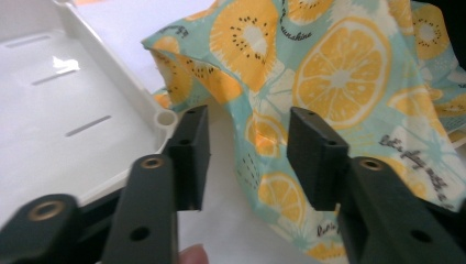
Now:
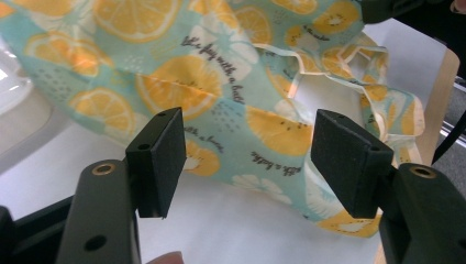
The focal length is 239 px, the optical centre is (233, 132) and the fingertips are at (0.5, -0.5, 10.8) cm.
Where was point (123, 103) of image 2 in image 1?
[297, 191]
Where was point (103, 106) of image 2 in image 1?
[282, 194]
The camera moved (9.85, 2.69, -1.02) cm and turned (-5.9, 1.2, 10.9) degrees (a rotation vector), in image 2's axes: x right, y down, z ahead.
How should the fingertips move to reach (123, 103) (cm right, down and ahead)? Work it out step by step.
In image 1: (297, 191)
Lens distortion: small
Corrected for the turn = (297, 191) rotated by (5.9, -1.2, -10.9) degrees = (298, 153)
Shift in x = 298 - 123 = 175 px
Pixels from centre = 298 - 233 = 65 px
Depth = (focal length · move right - pixels from centre · move ahead) / shift = (239 · 9.85 - 65 · (-1.02)) / 175 = (2354.15 - (-66.3)) / 175 = 2420.45 / 175 = 13.8 cm
Right of the camera = (x - centre x) · depth / focal length = (123 - 233) · 13.8 / 239 = -6.4 cm
Down from the camera = (y - centre y) · depth / focal length = (103 - 132) · 13.8 / 239 = -1.7 cm
Offset = (right, down, depth) - fingertips = (-6.4, -1.7, 13.8) - (0.5, -0.5, 10.8) = (-6.9, -1.2, 3.0) cm
Between the fingers? no
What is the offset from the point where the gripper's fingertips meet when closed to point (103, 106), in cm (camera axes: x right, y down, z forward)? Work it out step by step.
In image 1: (282, 194)
Lens distortion: small
Corrected for the turn = (282, 194) rotated by (5.9, -1.2, -10.9) degrees = (284, 159)
Shift in x = 284 - 103 = 181 px
Pixels from centre = 284 - 233 = 51 px
Depth = (focal length · move right - pixels from centre · move ahead) / shift = (239 · 9.85 - 51 · (-1.02)) / 181 = (2354.15 - (-52.02)) / 181 = 2406.17 / 181 = 13.3 cm
Right of the camera = (x - centre x) · depth / focal length = (103 - 233) · 13.3 / 239 = -7.2 cm
Down from the camera = (y - centre y) · depth / focal length = (106 - 132) · 13.3 / 239 = -1.4 cm
Offset = (right, down, depth) - fingertips = (-7.2, -1.4, 13.3) - (0.5, -0.5, 10.8) = (-7.7, -0.9, 2.5) cm
Between the fingers? no
